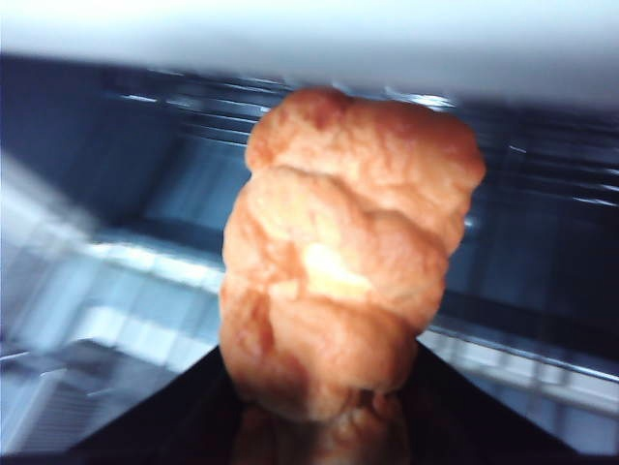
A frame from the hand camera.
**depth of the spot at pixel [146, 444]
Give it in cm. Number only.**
6.9

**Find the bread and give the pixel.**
[348, 261]

